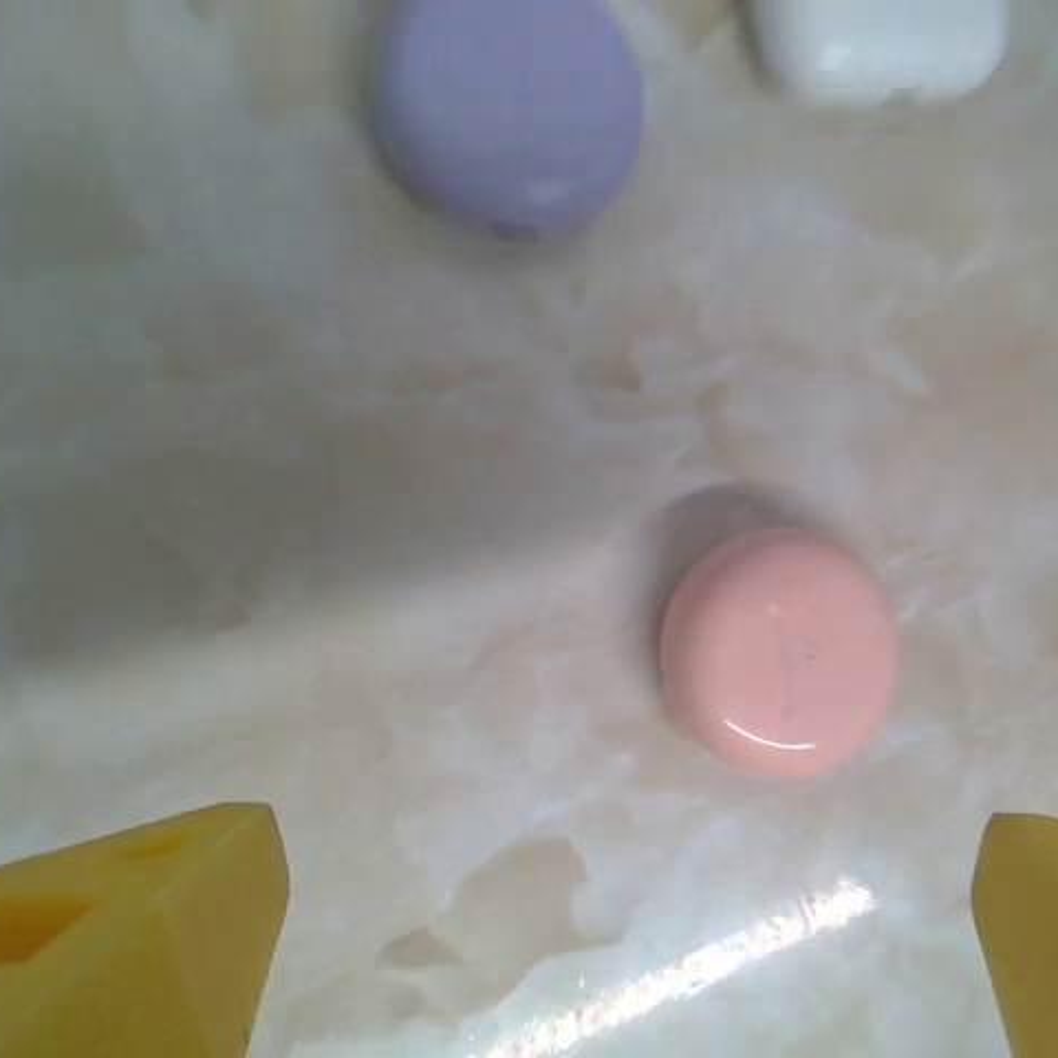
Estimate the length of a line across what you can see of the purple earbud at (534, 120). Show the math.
True size ≈ 4.7 cm
Edge pixels: (378, 120), (642, 120)
Size in the image = 642 - 378 = 264 px
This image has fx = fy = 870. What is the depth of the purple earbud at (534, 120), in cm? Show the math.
Distance from the camera = focal length · true size / size in the image = 870 · 4.7 / 264 = 15.5 cm
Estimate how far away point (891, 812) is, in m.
0.193
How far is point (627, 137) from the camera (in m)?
0.158
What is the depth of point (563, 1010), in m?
0.168
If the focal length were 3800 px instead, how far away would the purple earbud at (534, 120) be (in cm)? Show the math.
Distance from the camera = focal length · true size / size in the image = 3800 · 4.7 / 264 = 67.7 cm
